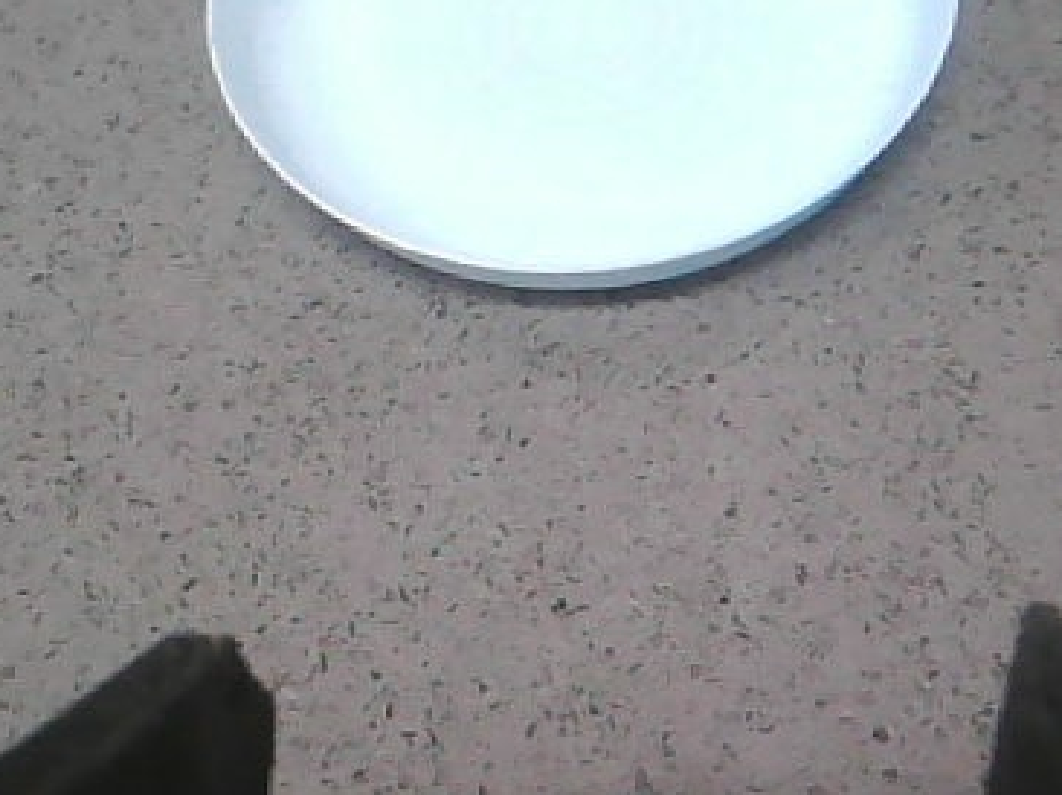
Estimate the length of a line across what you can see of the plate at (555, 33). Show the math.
Real span ≈ 18.0 cm
Edge pixels: (210, 36), (950, 36)
Span in the image = 950 − 210 = 740 px
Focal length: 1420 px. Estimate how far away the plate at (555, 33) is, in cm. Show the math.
Distance = focal length × real span / span in the image = 1420 × 18.0 / 740 = 34.5 cm
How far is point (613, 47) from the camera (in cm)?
36.8
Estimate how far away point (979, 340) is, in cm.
31.6
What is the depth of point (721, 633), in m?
0.286
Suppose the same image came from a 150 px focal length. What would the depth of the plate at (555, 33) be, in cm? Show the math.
Distance = focal length × real span / span in the image = 150 × 18.0 / 740 = 3.6 cm
